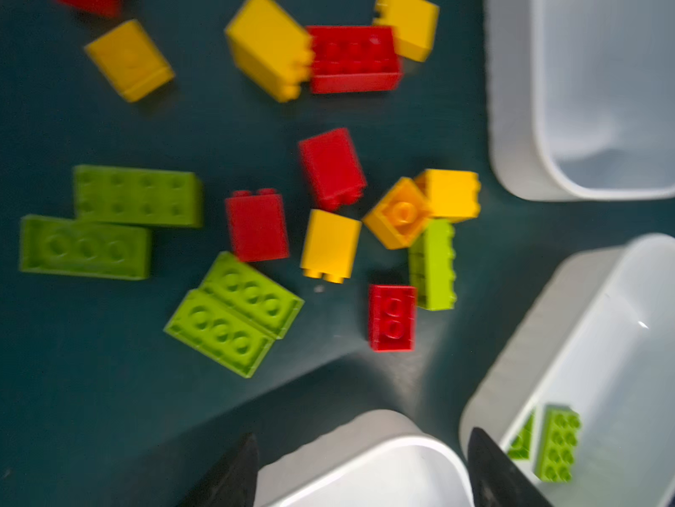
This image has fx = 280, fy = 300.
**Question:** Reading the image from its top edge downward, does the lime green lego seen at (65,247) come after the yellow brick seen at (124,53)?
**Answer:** yes

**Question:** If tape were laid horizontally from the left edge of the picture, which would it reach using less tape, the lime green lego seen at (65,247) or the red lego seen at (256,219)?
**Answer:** the lime green lego

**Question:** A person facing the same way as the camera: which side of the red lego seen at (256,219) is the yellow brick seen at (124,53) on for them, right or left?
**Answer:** left

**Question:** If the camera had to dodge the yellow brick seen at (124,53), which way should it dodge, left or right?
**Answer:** right

